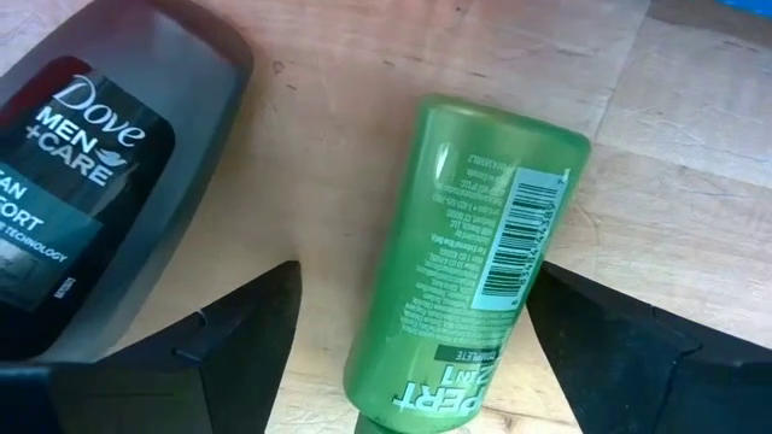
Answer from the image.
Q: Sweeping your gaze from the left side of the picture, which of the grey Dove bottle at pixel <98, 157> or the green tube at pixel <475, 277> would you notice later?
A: the green tube
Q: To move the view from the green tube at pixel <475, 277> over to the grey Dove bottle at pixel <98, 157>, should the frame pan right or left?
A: left
